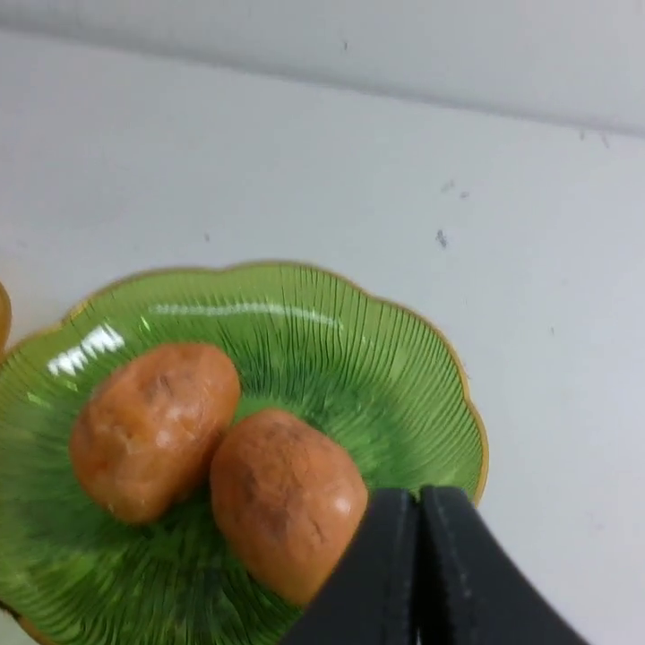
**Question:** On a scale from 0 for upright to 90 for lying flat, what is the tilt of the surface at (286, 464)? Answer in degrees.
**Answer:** ~83°.

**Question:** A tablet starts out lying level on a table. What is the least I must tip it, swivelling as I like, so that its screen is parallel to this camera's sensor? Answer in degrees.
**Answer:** ~47°.

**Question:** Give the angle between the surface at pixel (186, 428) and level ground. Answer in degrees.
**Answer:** ~48°.

